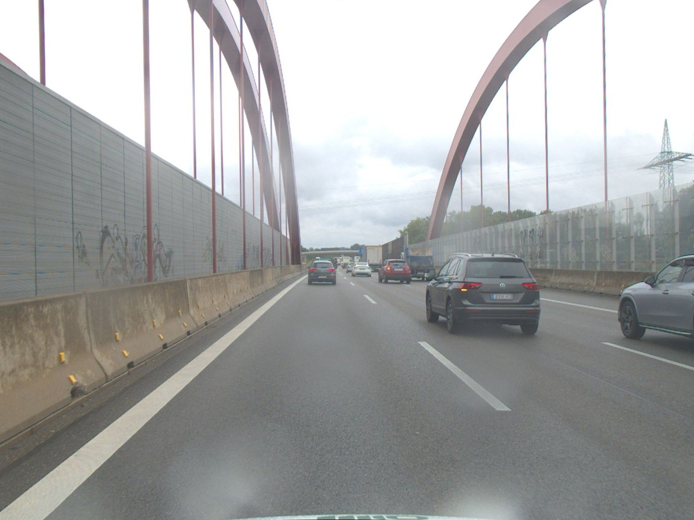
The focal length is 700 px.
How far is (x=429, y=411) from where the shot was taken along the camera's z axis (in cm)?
699

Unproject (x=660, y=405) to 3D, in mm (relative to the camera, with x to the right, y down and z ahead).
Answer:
(3325, 1476, 7484)

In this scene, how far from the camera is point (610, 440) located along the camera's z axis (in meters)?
6.01

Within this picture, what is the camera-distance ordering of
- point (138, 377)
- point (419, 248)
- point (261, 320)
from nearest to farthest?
point (138, 377)
point (261, 320)
point (419, 248)

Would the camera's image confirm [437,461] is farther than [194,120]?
No

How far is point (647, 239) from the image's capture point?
2963cm

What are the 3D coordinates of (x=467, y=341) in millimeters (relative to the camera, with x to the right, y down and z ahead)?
(2260, 1462, 13190)

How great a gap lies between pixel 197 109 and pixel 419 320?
23.1 m

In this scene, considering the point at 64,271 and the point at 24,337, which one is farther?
the point at 64,271

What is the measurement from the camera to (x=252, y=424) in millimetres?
6450

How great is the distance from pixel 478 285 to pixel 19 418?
29.5 ft

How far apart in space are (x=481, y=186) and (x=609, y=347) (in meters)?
55.7

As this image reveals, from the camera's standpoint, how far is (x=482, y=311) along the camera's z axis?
506 inches

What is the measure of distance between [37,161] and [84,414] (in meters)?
7.93

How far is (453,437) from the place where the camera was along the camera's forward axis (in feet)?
20.2

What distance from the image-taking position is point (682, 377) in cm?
933

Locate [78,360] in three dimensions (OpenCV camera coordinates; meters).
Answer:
(-2.85, 1.02, 7.39)

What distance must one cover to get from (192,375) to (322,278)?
104 ft

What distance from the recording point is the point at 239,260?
43279mm

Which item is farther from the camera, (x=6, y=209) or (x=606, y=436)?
(x=6, y=209)

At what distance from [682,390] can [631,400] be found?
3.53 ft

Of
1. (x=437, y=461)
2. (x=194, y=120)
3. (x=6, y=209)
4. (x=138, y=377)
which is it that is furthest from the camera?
(x=194, y=120)

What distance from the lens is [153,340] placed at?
10.3 m
